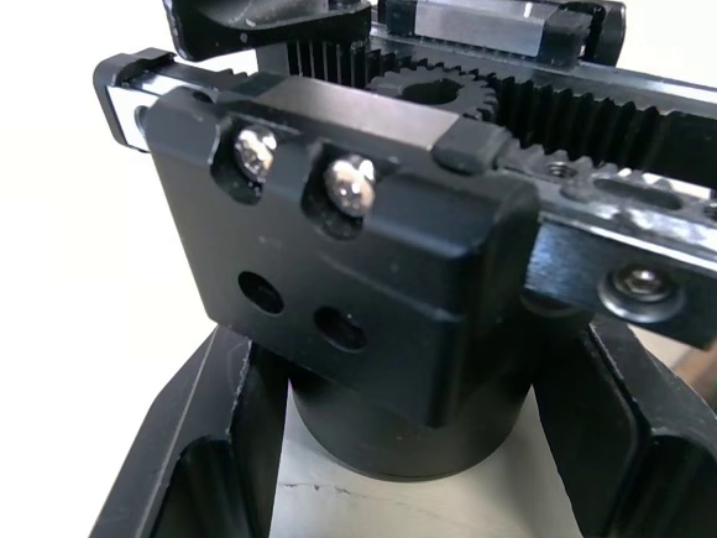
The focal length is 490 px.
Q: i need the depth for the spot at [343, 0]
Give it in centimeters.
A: The camera is 7.0 centimeters from the spot at [343, 0].
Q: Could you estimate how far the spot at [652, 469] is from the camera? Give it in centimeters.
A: The depth is 5.9 centimeters.
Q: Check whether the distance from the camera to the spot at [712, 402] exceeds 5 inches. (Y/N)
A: N
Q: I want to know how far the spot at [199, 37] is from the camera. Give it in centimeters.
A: It's 5.9 centimeters away.
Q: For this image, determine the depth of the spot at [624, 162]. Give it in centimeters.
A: I'd say 6.3 centimeters.
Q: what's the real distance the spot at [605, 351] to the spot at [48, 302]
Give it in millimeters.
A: Close to 115 millimeters.
